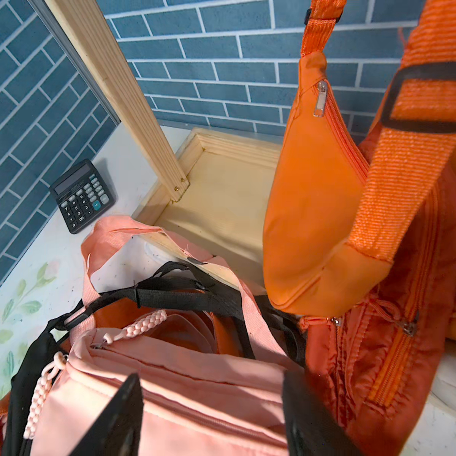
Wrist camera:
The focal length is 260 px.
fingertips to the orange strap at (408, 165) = 116 mm
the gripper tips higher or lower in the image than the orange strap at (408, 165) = lower
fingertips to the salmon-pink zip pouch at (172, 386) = 152 mm
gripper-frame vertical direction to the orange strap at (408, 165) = up
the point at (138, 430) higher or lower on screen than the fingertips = lower
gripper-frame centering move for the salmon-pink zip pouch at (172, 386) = left by 30 mm, down by 123 mm
